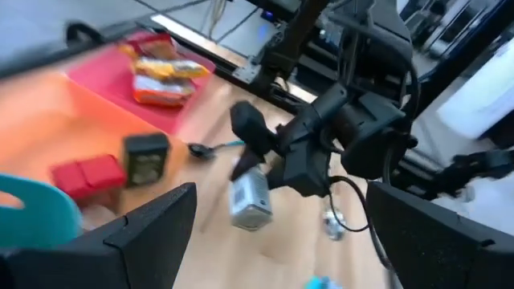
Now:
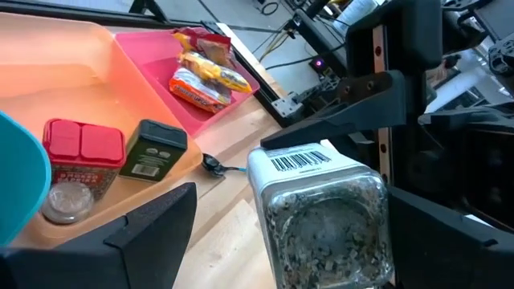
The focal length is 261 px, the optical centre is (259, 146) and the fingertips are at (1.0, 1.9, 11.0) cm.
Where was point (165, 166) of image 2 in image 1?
[159, 167]
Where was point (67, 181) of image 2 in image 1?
[88, 208]
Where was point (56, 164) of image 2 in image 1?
[74, 198]
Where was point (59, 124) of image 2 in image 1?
[60, 167]
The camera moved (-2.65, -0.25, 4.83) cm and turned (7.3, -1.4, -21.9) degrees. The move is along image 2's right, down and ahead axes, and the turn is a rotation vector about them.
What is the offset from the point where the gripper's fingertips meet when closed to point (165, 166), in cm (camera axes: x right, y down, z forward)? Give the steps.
In image 1: (159, 167)
Lens distortion: small
Corrected for the turn = (159, 167) rotated by (-7.3, 1.4, 21.9) degrees = (158, 162)
Shift in x = 158 − 165 = -7 px, too small to triangulate
Depth ≈ 32.7 cm
Right of the camera = (x − centre x) × depth ÷ focal length = (165 − 259) × 32.7 ÷ 261 = -11.8 cm
Down from the camera = (y − centre y) × depth ÷ focal length = (166 − 146) × 32.7 ÷ 261 = 2.5 cm
From the fingertips = (right, down, depth) − fingertips = (-11.8, 2.5, 32.7) − (1.0, 1.9, 11.0) = (-12.8, 0.6, 21.7) cm
Would closing now pinch that exact spot? no
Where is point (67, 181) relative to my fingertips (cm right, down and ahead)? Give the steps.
In image 1: (88, 208)
Lens distortion: small
Corrected for the turn = (88, 208) rotated by (-7.3, 1.4, 21.9) degrees = (76, 173)
Shift in x = 76 − 67 = 9 px, too small to triangulate
Depth ≈ 23.2 cm
Right of the camera ≈ -17.3 cm
Down from the camera ≈ 3.2 cm
From the fingertips = (right, down, depth) − fingertips = (-17.3, 3.2, 23.2) − (1.0, 1.9, 11.0) = (-18.3, 1.3, 12.2) cm
Would closing now pinch that exact spot? no
